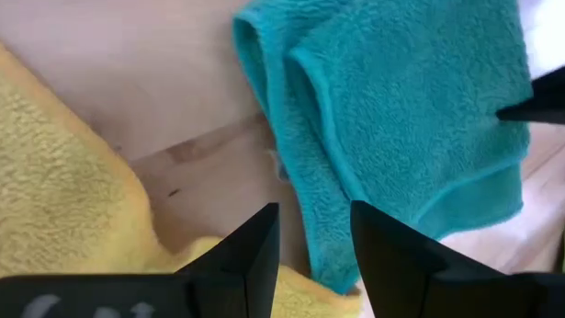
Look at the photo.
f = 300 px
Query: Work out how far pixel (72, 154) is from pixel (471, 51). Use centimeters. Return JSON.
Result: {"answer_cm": 18}
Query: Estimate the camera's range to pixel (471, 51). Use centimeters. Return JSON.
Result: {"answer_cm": 15}
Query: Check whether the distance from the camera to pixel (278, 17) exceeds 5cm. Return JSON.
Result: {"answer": true}
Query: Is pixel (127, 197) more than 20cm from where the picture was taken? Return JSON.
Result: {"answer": false}
